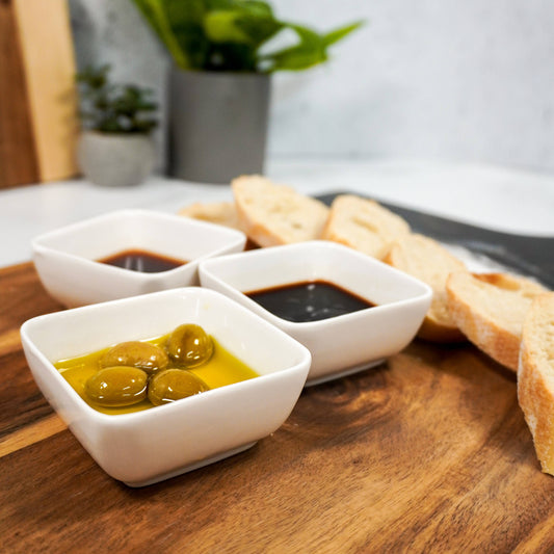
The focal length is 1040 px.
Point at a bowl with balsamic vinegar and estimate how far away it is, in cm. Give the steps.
Location: (325, 300)
Edges: (201, 263), (417, 330)
Apparent span = sqrt((417 - 201)^2 + (330 - 263)^2) = 226 px
Physical span ≈ 9.8 cm
Distance from the camera = focal length * physical span / apparent span = 1040 * 9.8 / 226 = 45.1 cm
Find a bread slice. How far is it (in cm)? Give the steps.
Location: (433, 275)
Edges: (414, 234), (449, 341)
Apparent span = sqrt((449 - 414)^2 + (341 - 234)^2) = 113 px
Physical span ≈ 5.4 cm
Distance from the camera = focal length * physical span / apparent span = 1040 * 5.4 / 113 = 49.7 cm
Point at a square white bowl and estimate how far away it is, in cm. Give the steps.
Location: (175, 420)
Edges: (33, 374), (299, 391)
Apparent span = sqrt((299 - 33)^2 + (391 - 374)^2) = 267 px
Physical span ≈ 9.3 cm
Distance from the camera = focal length * physical span / apparent span = 1040 * 9.3 / 267 = 36.2 cm
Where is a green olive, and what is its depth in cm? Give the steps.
Location: (136, 355)
Edges: (104, 354), (168, 359)
Apparent span = sqrt((168 - 104)^2 + (359 - 354)^2) = 64 px
Physical span ≈ 2.4 cm
Distance from the camera = focal length * physical span / apparent span = 1040 * 2.4 / 64 = 39.0 cm
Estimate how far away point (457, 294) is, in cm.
45.0
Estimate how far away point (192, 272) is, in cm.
45.2
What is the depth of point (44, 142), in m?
0.72
